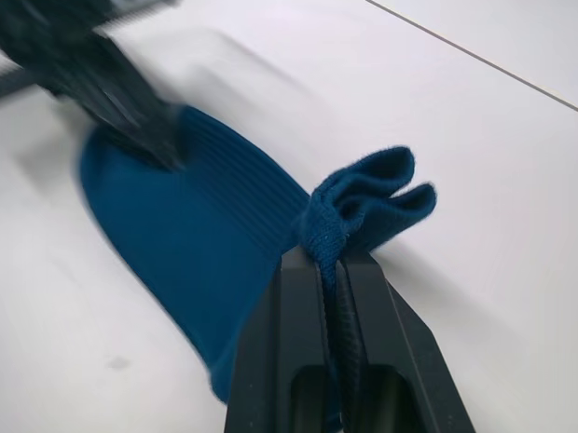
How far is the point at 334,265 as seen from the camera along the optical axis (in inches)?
3.12

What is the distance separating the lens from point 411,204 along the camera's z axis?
0.328 ft

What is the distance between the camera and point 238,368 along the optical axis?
0.201 ft

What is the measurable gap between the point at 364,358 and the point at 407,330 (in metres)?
0.011

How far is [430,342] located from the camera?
65 millimetres

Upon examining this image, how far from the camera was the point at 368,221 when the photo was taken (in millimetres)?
94

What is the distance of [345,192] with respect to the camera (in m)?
0.093

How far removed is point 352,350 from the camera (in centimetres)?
6.4

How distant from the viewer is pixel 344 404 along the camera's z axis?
0.066 meters

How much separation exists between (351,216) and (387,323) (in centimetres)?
3.3

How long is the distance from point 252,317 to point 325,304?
0.019 m

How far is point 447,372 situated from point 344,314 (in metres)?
0.020

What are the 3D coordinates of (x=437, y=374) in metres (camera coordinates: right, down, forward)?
(0.025, 0.027, 0.061)

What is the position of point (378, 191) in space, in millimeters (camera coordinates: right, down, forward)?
(23, -7, 95)

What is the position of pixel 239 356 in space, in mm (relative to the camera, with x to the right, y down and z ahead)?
(-9, 24, 63)

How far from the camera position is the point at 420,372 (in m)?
0.060
